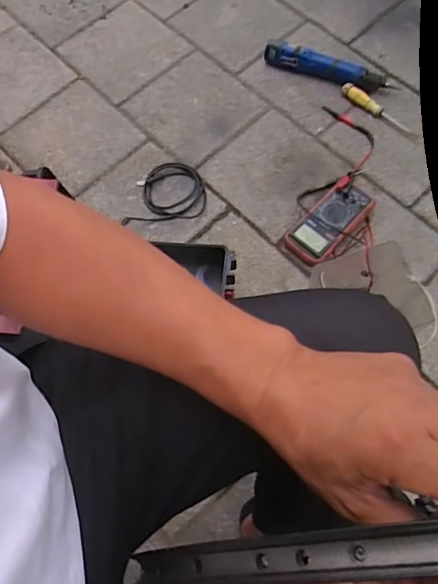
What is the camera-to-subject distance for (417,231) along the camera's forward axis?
908 millimetres

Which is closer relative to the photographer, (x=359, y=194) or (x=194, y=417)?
(x=194, y=417)

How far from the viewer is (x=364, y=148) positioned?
0.987 m

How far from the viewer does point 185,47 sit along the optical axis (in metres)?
1.107

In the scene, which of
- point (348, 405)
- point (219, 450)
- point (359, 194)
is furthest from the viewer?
point (359, 194)

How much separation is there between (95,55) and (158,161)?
344 mm

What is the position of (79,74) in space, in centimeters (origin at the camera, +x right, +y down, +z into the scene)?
(-32.4, -50.7, 109.2)

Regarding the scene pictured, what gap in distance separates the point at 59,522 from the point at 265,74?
1.034 metres

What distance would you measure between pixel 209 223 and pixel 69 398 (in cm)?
62.2

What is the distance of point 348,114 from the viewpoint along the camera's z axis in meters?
1.019

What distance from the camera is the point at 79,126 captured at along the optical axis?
3.380ft

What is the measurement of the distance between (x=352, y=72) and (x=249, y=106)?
23.1 cm

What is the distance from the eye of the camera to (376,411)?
0.812 ft

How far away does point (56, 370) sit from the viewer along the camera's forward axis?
38.9 centimetres

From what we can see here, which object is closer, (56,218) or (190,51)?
(56,218)

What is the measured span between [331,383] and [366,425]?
34 mm

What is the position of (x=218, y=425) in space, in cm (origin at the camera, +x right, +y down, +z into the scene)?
(0.0, 10.4, 36.4)

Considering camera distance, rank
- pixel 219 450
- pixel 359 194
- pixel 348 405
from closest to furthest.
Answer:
1. pixel 348 405
2. pixel 219 450
3. pixel 359 194

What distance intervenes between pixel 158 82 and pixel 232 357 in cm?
95.8

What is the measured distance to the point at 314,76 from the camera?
104.5 cm

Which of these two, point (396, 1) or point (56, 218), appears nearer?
point (56, 218)

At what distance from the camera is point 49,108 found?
3.473ft

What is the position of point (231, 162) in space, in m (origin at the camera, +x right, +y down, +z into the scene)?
(0.027, -0.276, 0.996)
